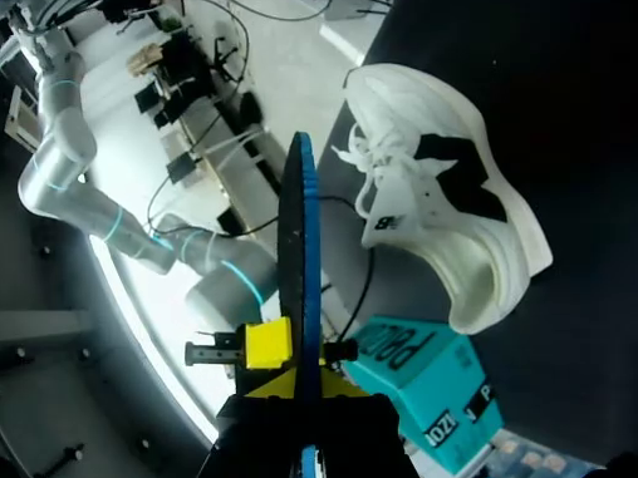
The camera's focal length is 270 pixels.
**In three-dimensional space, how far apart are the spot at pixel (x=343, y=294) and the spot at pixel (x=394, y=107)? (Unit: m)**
0.77

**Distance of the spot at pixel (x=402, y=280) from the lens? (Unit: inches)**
20

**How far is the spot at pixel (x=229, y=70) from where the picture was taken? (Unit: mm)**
2591

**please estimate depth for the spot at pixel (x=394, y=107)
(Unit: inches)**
8

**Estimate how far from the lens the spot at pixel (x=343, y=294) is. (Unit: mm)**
913

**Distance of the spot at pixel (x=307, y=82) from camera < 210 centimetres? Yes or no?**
Yes.

